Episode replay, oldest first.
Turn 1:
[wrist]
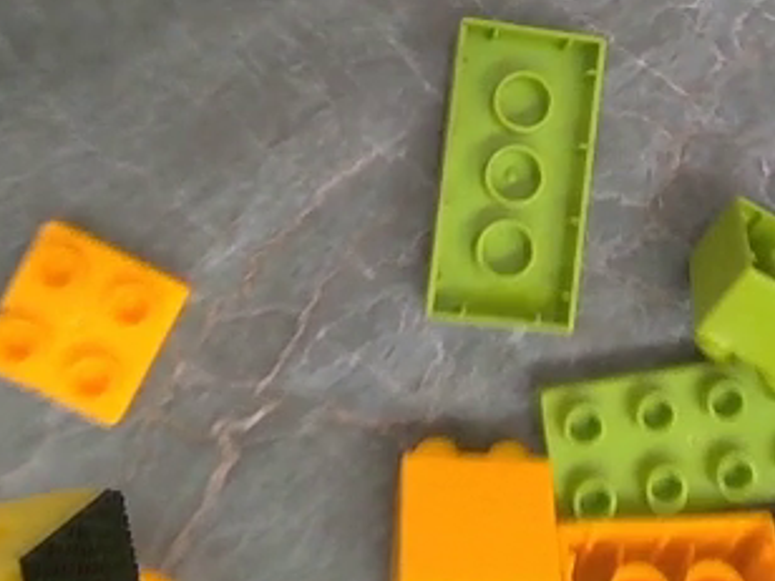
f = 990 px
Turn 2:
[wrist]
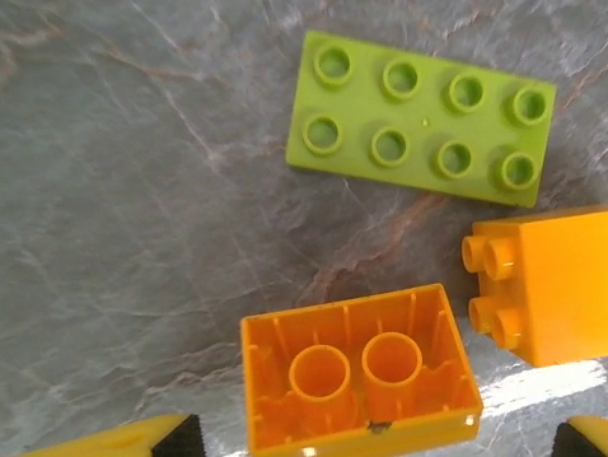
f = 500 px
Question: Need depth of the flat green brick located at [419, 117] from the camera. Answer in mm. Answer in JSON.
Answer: {"value_mm": 121}

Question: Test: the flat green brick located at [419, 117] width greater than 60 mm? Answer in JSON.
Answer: {"value": false}

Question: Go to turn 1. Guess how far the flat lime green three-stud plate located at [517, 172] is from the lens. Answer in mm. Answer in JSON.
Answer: {"value_mm": 213}

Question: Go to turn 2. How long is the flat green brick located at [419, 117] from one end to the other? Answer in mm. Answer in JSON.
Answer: {"value_mm": 63}

